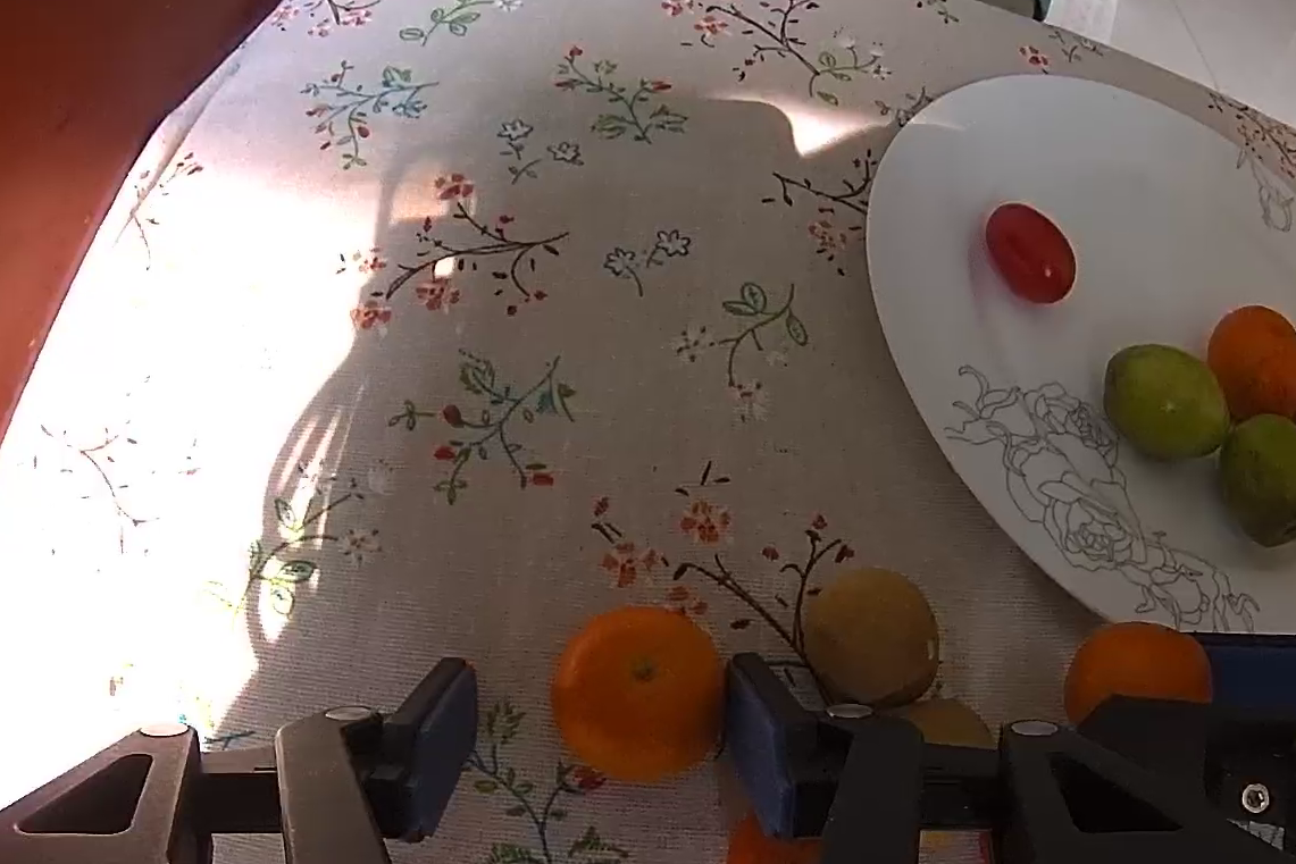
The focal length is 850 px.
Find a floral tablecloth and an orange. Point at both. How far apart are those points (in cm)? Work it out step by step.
Floral tablecloth: pixel (492, 279), depth ≈ 20.6 cm
Orange: pixel (636, 694), depth ≈ 13.2 cm
Difference in the image plane ≈ 8.9 cm
Depth difference = 20.6 - 13.2 = 7.4 cm
Distance = √(difference in the image plane² + depth difference²) = √(8.9² + 7.4²) = 11.6 cm
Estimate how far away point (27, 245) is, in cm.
18.9
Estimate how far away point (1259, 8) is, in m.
1.015
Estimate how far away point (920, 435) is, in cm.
18.5
